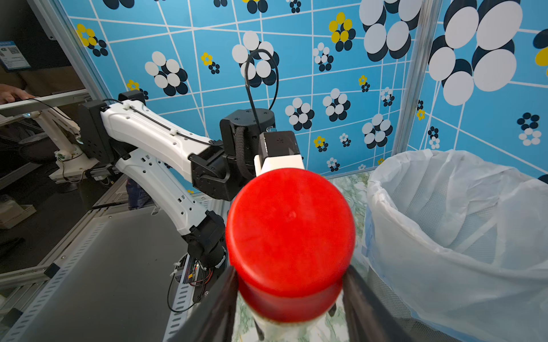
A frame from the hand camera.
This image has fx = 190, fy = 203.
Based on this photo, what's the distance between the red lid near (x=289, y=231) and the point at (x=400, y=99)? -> The distance is about 80.8 cm.
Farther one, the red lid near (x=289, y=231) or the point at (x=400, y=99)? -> I think the point at (x=400, y=99).
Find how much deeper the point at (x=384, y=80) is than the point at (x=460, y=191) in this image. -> It's 31.9 cm deeper.
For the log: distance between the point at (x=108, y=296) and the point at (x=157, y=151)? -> They're about 42.7 cm apart.
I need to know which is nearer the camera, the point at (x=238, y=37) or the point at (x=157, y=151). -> Pretty sure it's the point at (x=157, y=151).
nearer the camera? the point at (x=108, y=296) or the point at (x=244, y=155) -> Pretty sure it's the point at (x=244, y=155).
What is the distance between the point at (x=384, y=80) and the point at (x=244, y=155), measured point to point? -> 64.3 cm
